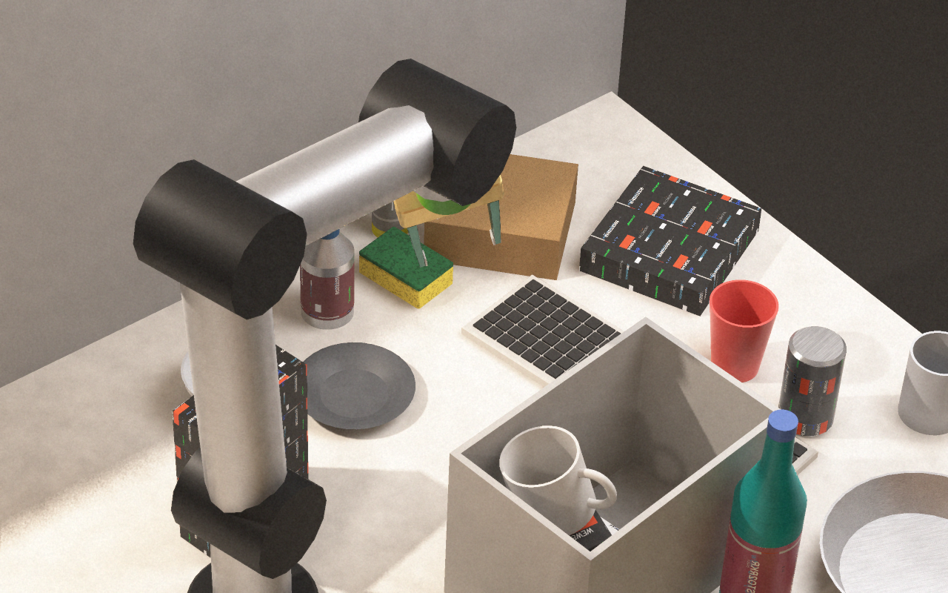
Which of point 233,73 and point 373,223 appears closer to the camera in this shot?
point 233,73

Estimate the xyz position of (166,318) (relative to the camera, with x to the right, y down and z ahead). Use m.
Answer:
(-0.370, 0.026, 3.122)

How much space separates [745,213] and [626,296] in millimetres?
194

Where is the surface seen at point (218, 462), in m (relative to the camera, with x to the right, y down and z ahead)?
(-0.252, 0.164, 2.557)

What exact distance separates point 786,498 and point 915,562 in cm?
29.0

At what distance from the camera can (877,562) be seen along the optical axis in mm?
2870

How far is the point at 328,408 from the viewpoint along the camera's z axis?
3.014m

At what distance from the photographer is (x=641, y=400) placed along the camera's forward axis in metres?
2.900

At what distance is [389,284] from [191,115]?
1.141 ft

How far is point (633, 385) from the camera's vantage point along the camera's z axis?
2878mm

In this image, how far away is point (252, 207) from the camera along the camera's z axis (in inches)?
92.03

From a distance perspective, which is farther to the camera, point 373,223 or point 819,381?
point 373,223

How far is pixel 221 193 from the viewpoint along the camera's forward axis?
92.50 inches

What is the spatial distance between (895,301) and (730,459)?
4.978 feet

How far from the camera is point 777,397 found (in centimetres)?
305.8

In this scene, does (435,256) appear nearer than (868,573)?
No

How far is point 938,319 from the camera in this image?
162.02 inches
